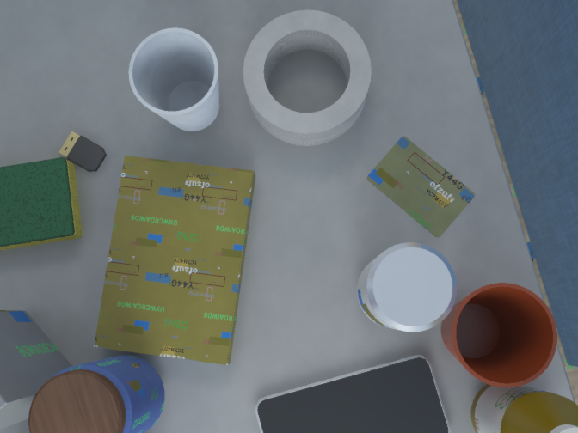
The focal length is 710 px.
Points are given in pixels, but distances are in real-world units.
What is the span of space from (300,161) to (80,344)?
0.862ft

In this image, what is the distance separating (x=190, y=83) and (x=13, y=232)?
0.693ft

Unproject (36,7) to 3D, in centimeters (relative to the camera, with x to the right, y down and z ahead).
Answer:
(-24.7, -20.5, 69.0)

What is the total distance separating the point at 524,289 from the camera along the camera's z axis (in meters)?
0.53

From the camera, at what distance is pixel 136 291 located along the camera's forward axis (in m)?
0.63

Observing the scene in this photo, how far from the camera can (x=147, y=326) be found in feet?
2.04

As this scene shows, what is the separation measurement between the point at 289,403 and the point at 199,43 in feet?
1.05

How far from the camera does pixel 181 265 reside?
628 mm

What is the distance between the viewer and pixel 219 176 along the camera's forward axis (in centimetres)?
63.7

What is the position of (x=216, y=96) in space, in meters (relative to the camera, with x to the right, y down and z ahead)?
(-0.062, -0.103, 0.609)

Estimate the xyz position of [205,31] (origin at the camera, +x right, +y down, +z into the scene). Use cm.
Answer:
(-8.0, -17.8, 68.2)

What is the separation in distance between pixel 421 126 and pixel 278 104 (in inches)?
5.49

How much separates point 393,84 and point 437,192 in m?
0.11

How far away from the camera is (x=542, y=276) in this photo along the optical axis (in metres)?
1.37

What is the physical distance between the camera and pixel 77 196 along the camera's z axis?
0.66 m

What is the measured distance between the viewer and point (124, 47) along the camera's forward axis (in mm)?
682

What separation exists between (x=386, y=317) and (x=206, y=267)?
0.594 feet

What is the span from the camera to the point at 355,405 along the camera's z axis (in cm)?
62.3
